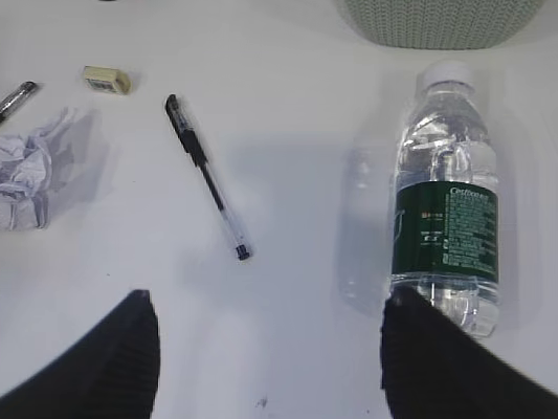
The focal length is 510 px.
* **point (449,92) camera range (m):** 0.334
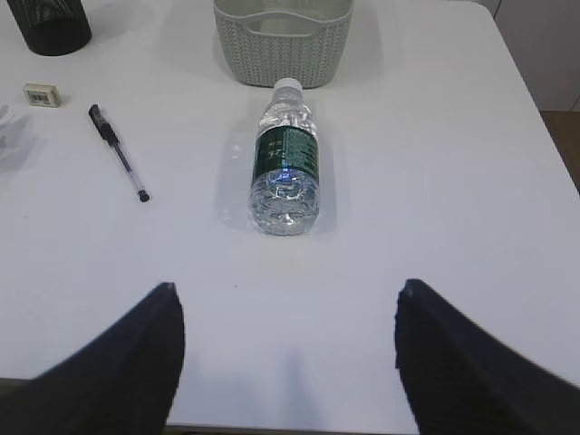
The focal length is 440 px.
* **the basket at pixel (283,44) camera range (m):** 0.471
